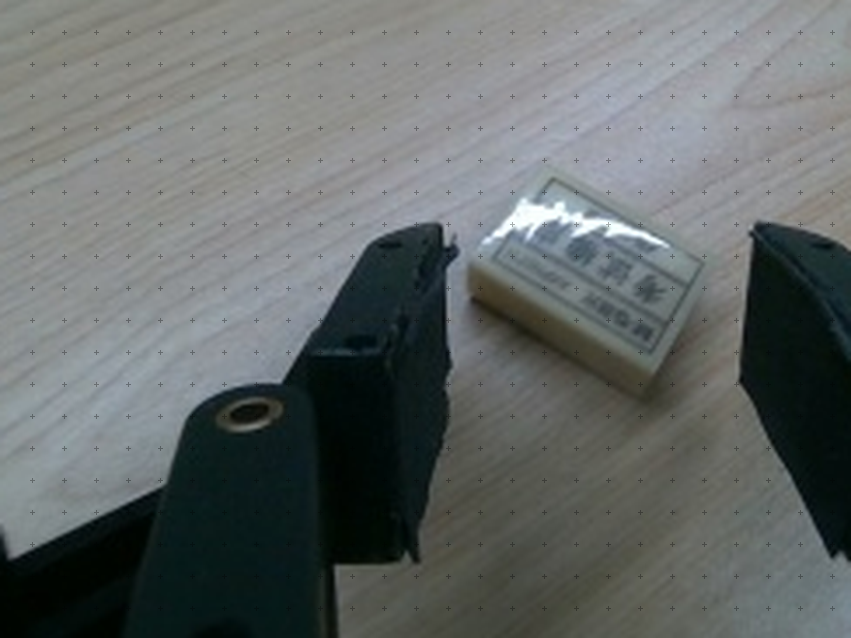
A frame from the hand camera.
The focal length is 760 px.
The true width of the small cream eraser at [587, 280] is 0.03 m.
